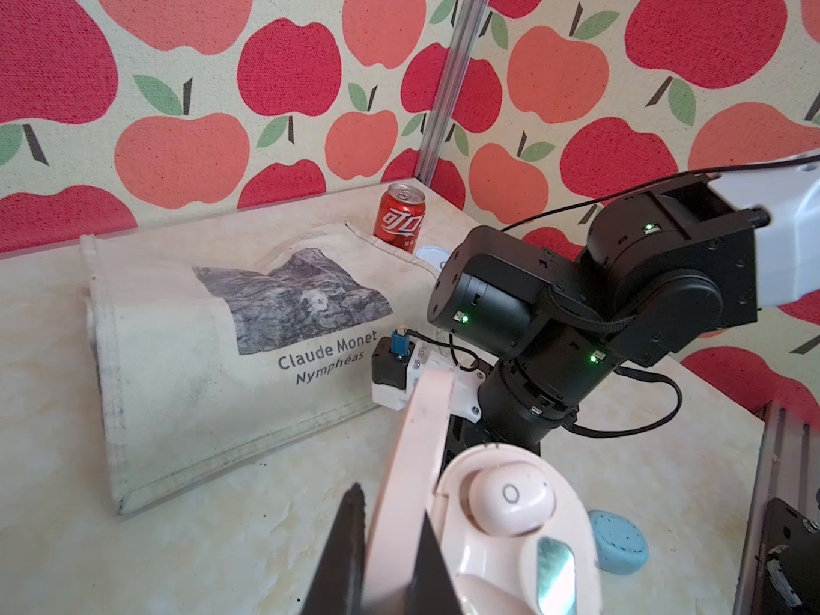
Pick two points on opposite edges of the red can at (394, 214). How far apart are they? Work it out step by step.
Physical size ≈ 6.1 cm
Opposite edges: (378, 210), (421, 221)
Size in the image = √((421 - 378)² + (221 - 210)²) = 44 px
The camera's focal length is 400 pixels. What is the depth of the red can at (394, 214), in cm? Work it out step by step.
Distance from the camera = focal length × physical size / size in the image = 400 × 6.1 / 44 = 55.5 cm
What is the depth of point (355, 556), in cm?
7.2
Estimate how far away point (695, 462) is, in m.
0.48
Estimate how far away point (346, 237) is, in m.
0.59
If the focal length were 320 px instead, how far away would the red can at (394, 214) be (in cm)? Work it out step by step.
Distance from the camera = focal length × physical size / size in the image = 320 × 6.1 / 44 = 44.4 cm
